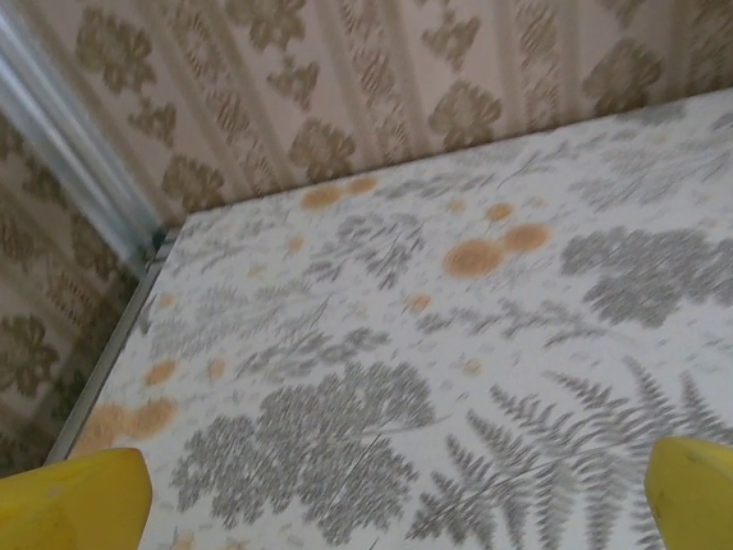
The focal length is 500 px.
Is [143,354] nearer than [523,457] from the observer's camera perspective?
No

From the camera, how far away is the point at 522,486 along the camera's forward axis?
0.228 m

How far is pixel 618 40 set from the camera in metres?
0.417

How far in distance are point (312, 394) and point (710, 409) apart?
212 millimetres

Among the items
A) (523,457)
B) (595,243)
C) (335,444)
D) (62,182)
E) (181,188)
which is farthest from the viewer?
(181,188)

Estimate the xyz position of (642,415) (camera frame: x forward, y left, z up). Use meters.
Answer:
(0.236, -0.135, -0.069)

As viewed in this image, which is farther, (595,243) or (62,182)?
(62,182)

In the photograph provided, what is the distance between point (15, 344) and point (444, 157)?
0.393 m

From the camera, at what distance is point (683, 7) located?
0.399 metres

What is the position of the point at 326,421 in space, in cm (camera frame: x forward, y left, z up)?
(28.8, 2.3, -8.5)

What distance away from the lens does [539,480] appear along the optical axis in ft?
0.748

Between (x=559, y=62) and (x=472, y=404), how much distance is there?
0.325 metres

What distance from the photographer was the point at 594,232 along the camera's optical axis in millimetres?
339

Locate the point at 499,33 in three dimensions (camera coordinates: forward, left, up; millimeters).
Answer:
(419, -113, 204)

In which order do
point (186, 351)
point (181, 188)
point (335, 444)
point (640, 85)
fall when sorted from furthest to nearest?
1. point (181, 188)
2. point (640, 85)
3. point (186, 351)
4. point (335, 444)

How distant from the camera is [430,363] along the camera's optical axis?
0.972 feet

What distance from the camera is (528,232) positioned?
35.9cm

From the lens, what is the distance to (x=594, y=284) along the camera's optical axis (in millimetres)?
304

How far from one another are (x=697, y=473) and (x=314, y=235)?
0.376 meters

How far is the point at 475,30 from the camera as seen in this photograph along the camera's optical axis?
41.9cm

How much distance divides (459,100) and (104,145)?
13.59 inches

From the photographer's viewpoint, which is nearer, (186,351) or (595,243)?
(595,243)

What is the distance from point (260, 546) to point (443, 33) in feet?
1.315
